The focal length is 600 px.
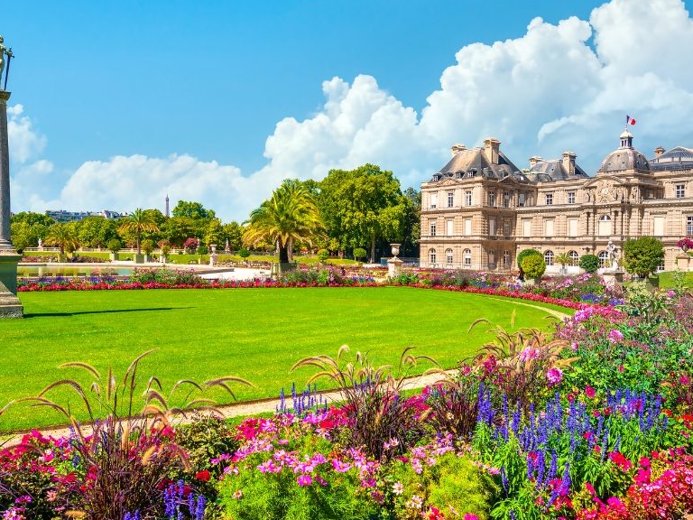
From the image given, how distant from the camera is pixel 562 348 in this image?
8.75 meters

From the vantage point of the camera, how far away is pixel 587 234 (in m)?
62.1

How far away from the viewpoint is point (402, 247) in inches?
3174

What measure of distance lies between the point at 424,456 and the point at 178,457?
84.4 inches

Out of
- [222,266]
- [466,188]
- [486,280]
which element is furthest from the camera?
[466,188]

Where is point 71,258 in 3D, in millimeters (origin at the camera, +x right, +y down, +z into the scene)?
(-32229, -133, 68569)

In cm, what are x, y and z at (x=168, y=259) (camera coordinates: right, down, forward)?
(-2079, -3, 6880)

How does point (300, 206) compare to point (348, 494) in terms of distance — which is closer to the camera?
point (348, 494)

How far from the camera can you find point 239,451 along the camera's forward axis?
203 inches

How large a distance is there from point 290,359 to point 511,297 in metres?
19.4

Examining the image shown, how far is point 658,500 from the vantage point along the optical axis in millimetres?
5717

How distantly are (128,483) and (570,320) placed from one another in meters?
9.72

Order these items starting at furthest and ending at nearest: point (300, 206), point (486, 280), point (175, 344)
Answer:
1. point (300, 206)
2. point (486, 280)
3. point (175, 344)

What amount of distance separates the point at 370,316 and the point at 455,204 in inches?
1924

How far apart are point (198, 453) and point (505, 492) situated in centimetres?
266

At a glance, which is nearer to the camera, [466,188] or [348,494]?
[348,494]

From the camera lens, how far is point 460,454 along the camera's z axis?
599 centimetres

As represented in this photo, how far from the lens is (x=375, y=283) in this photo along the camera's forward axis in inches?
1464

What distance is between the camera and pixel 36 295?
83.3 feet

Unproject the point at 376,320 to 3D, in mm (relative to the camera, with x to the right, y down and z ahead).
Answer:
(931, 1930, 19536)

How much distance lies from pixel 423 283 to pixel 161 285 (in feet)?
51.2

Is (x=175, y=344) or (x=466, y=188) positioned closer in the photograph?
(x=175, y=344)

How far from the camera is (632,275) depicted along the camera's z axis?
126ft
